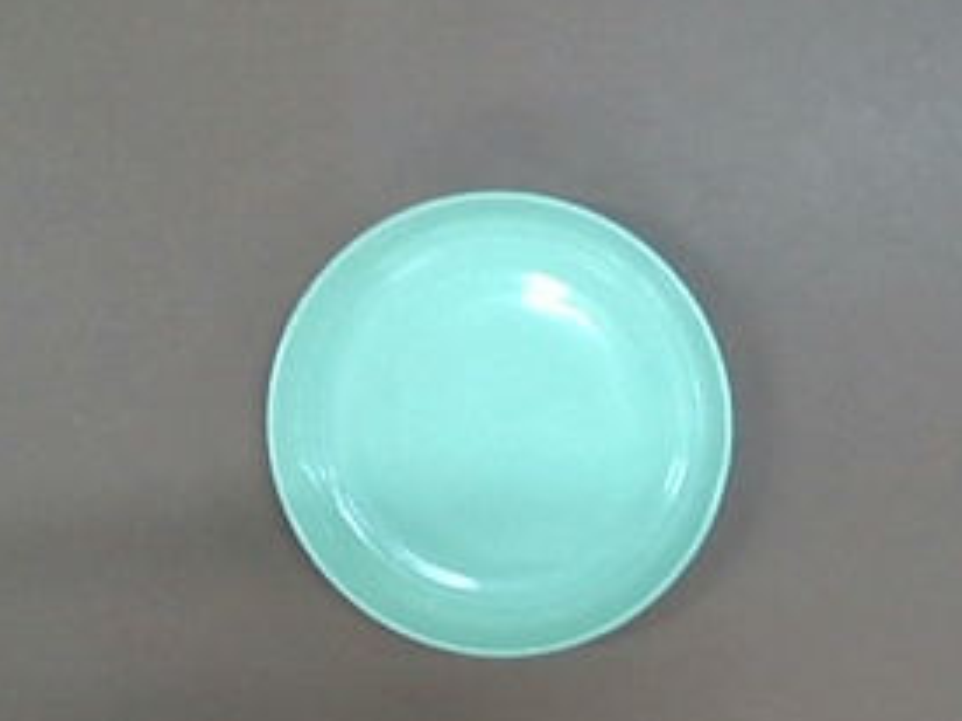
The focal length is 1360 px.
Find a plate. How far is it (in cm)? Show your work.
Pixel: (494, 397)
Opposite edges: (334, 259), (663, 589)
Size in pixels = √((663 - 334)² + (589 - 259)²) = 466 px
Physical size ≈ 19.8 cm
Distance from the camera = focal length · physical size / size in pixels = 1360 · 19.8 / 466 = 57.8 cm
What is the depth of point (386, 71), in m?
0.578
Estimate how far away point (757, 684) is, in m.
0.617
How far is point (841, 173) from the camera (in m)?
0.578
